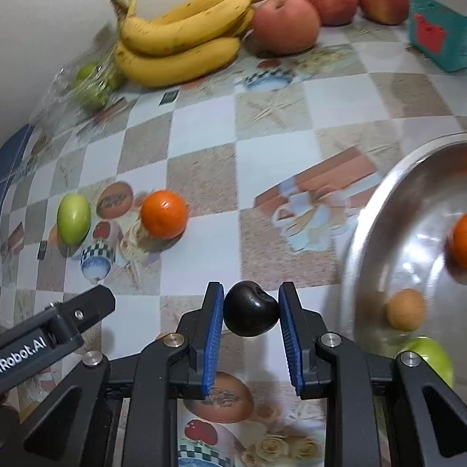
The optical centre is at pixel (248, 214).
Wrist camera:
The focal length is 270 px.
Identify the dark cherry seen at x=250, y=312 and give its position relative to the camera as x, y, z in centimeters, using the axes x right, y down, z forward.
[0.1, 4.1, 11.5]
